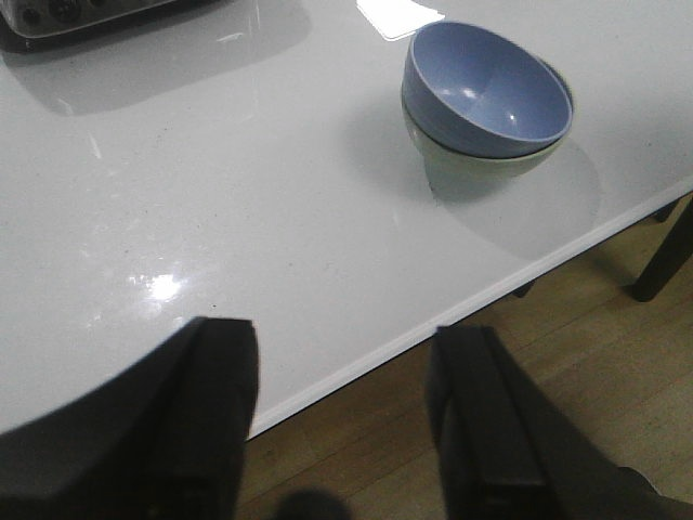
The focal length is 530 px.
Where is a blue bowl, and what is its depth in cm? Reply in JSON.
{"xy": [478, 92], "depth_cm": 45.8}
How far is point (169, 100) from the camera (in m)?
0.50
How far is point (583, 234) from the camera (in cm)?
41.1
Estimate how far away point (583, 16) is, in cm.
55.3
